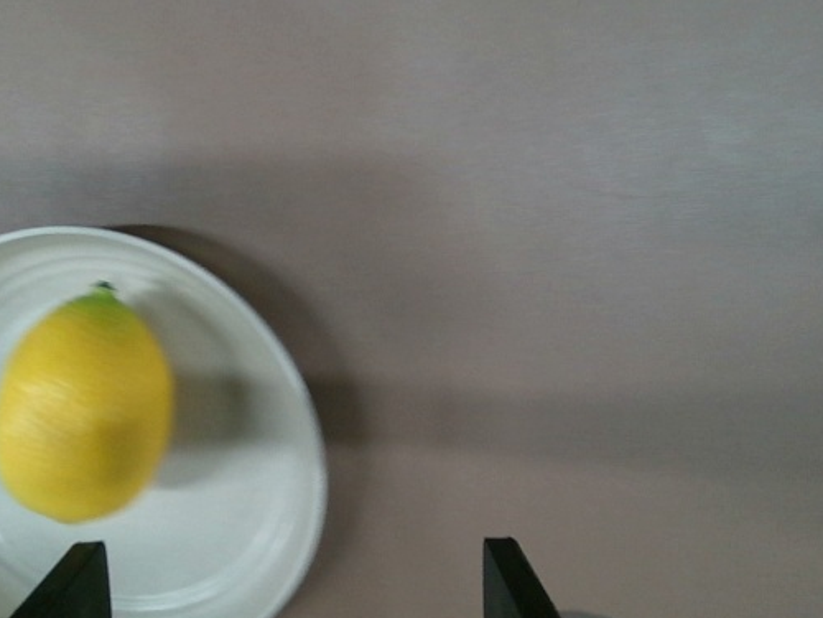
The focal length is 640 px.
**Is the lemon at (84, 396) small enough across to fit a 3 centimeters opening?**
No

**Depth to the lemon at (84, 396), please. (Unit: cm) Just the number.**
22

